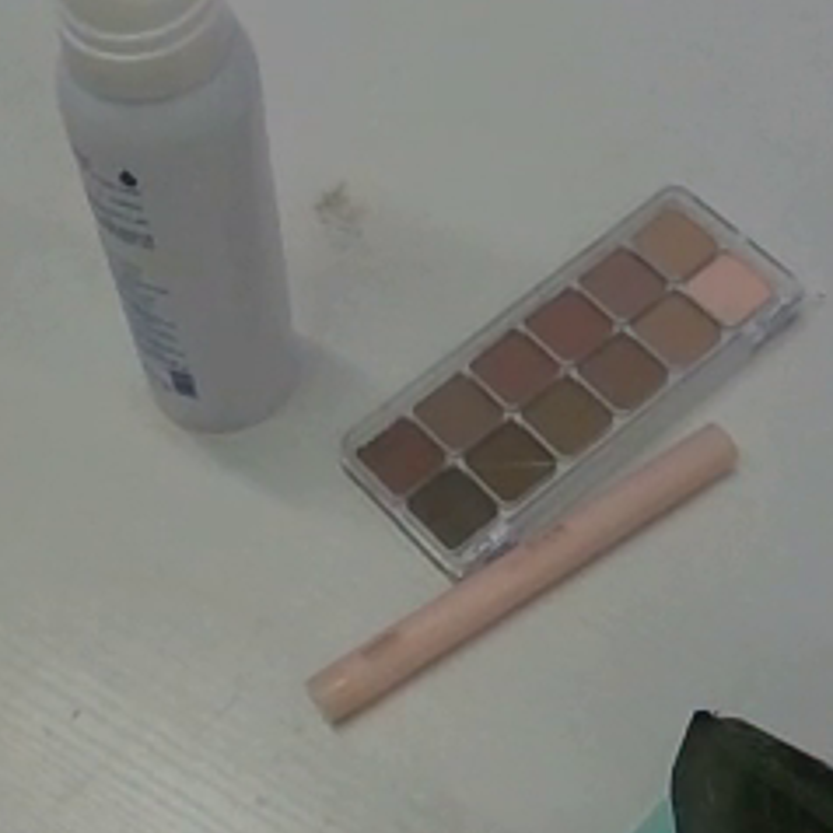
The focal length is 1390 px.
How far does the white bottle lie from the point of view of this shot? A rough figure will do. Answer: 27 centimetres
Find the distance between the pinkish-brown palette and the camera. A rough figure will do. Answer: 38 centimetres
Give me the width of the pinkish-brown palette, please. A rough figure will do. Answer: 5 centimetres
